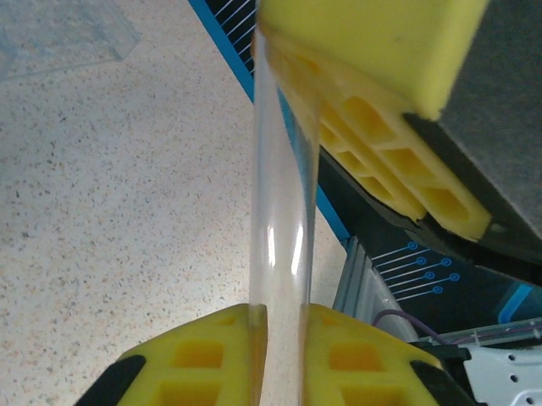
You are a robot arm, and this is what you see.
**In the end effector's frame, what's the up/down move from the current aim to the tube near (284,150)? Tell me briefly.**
Target offset 51 millimetres up.

